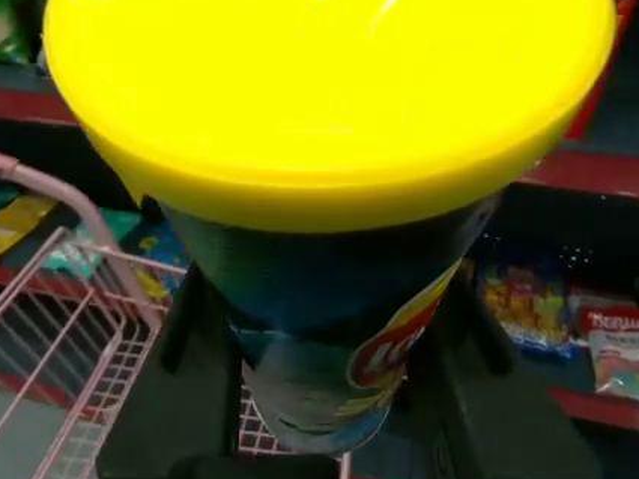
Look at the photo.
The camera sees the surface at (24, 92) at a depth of 71 centimeters.
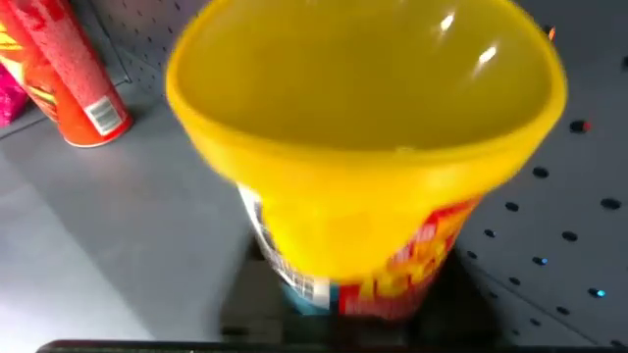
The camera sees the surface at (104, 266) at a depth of 25 centimeters.
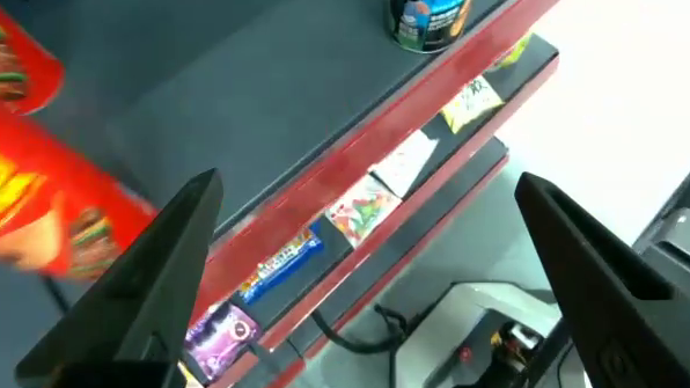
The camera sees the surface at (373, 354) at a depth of 109 centimeters.
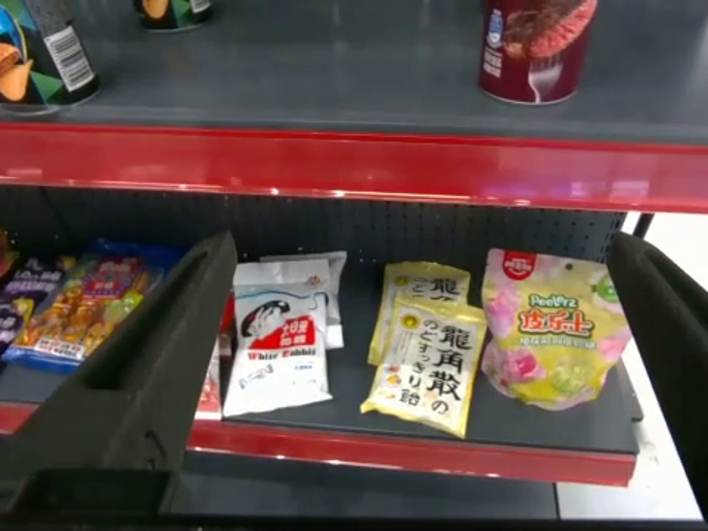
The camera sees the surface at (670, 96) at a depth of 30 centimeters.
